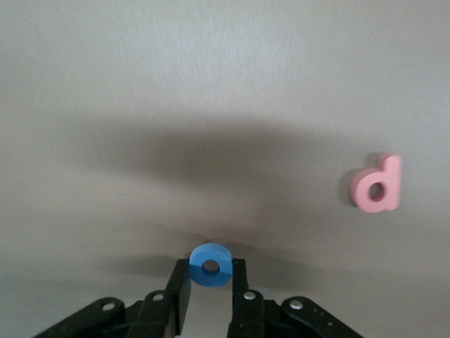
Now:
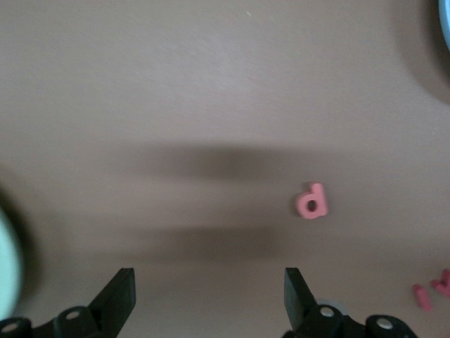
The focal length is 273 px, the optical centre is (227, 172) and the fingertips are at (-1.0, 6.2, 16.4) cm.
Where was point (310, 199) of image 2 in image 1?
[375, 181]
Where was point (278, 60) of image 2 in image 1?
out of view
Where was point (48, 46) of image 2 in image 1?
out of view
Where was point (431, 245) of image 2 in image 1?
out of view
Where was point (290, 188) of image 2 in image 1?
[348, 158]
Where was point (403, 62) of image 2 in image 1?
out of view
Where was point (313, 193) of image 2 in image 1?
[383, 171]
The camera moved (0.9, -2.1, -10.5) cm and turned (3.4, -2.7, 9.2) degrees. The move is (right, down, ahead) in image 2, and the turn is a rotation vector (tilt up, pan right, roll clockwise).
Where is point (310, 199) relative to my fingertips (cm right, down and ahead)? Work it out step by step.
Match in image 1: (375, 181)
Lens distortion: small
Corrected for the turn = (375, 181) rotated by (-3.4, 2.7, -9.2) degrees = (393, 172)
Disparity in x = 393 − 310 = 83 px
Pixels from centre = 393 − 227 = 166 px
Depth = (focal length × move right − pixels from centre × move ahead) / disparity = (273 × 0.9 − 166 × (-10.5)) / 83 = (245.7 − (-1743)) / 83 = 1988.7 / 83 = 24.0 cm
Right of the camera = (x − centre x) × depth / focal length = (310 − 227) × 24.0 / 273 = 7.3 cm
Down from the camera = (y − centre y) × depth / focal length = (199 − 172) × 24.0 / 273 = 2.4 cm
From the fingertips = (right, down, depth) − fingertips = (7.3, 2.4, 24.0) − (-1.0, 6.2, 16.4) = (8.3, -3.8, 7.6) cm
Between the fingers? no
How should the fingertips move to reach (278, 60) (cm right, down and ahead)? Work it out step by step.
Match in image 1: out of view, so can't triangulate
Estimated depth ≈ 23.2 cm
Right of the camera = (x − centre x) × depth / focal length = (278 − 227) × 23.2 / 273 = 4.3 cm
Down from the camera = (y − centre y) × depth / focal length = (60 − 172) × 23.2 / 273 = -9.5 cm
From the fingertips = (right, down, depth) − fingertips = (4.3, -9.5, 23.2) − (-1.0, 6.2, 16.4) = (5.3, -15.7, 6.8) cm
Between the fingers? no
